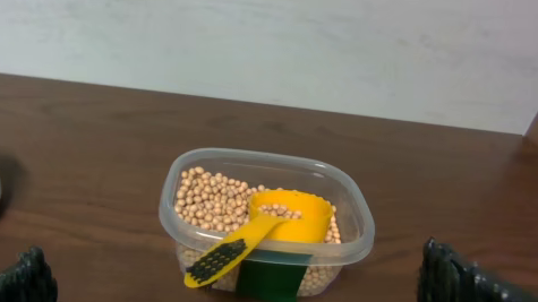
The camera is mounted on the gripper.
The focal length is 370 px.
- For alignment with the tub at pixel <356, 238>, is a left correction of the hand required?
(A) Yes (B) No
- B
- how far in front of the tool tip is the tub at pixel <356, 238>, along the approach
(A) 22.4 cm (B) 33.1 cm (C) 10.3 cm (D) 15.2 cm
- D
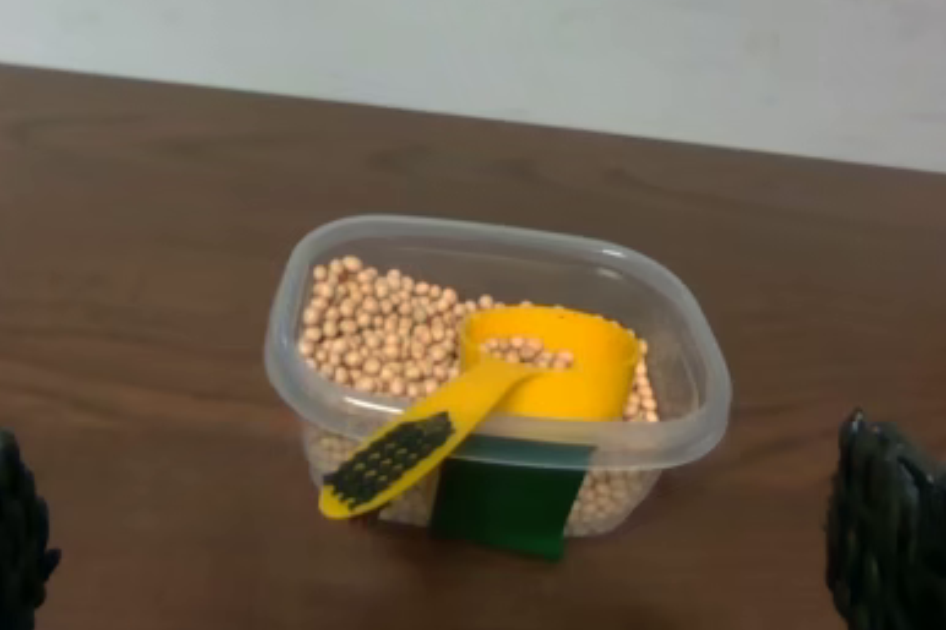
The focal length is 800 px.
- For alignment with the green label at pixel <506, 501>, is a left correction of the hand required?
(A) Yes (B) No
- B
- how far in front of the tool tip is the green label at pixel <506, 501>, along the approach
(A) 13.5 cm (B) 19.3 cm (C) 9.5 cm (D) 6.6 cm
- A
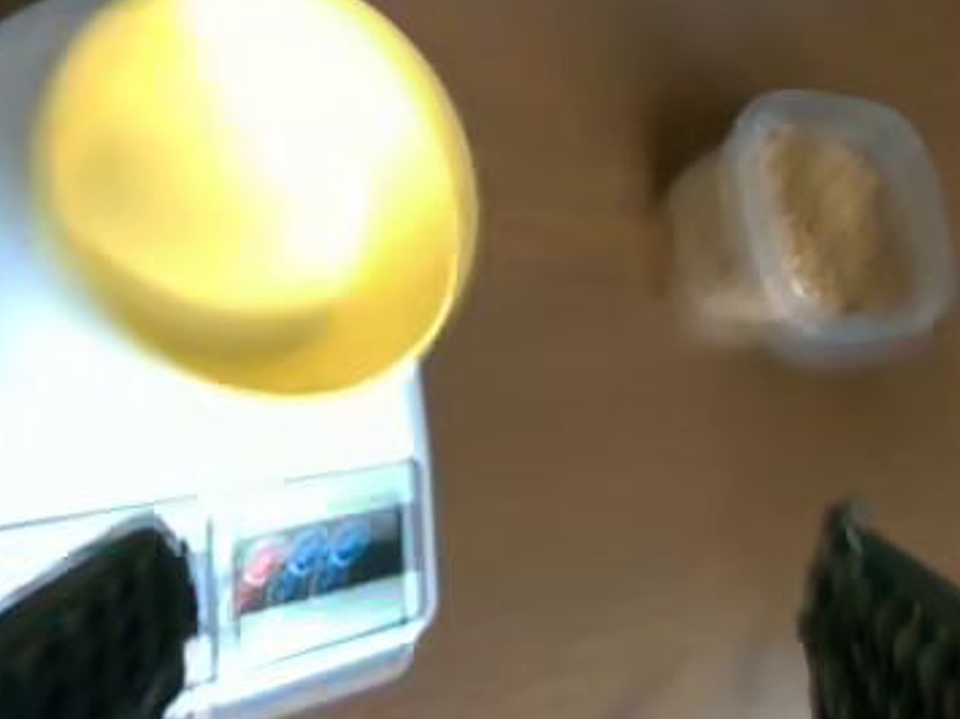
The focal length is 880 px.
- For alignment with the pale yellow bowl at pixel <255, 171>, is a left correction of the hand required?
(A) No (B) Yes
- B
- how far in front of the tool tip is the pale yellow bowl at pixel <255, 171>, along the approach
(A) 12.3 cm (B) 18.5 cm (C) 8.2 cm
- B
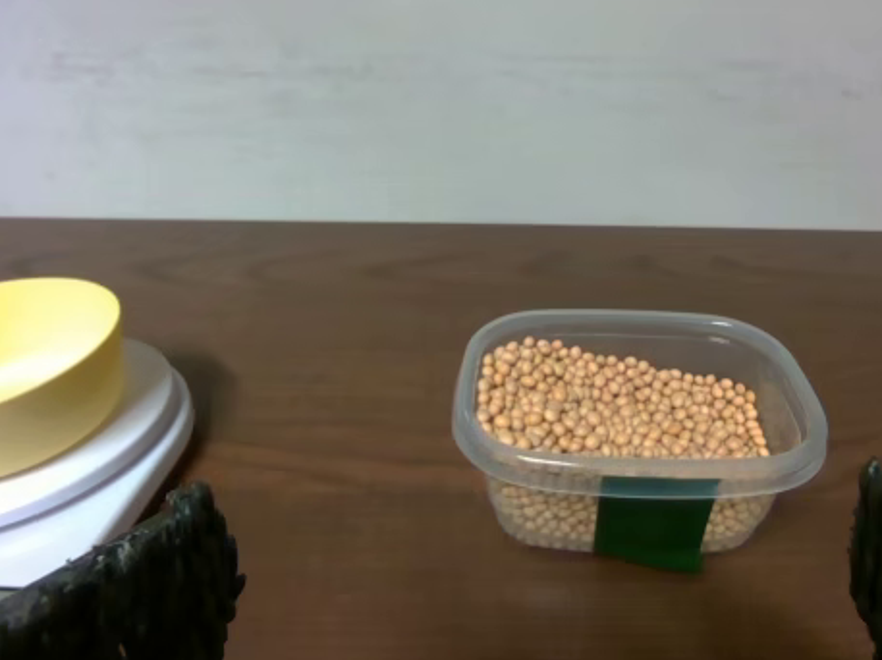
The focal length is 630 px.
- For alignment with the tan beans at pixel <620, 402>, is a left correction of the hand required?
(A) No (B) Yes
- A
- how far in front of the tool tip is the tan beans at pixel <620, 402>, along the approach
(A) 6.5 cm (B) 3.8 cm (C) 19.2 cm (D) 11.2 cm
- C
